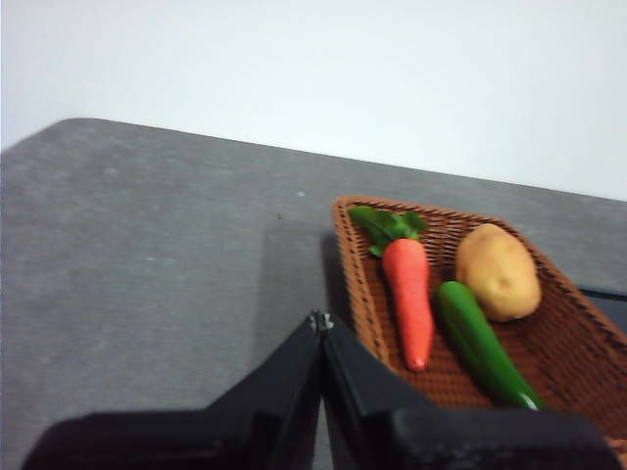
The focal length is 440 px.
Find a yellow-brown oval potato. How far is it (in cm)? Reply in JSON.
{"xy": [499, 271], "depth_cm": 36.2}
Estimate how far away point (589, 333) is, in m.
0.325
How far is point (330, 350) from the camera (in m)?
0.104
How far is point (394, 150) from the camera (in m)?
0.774
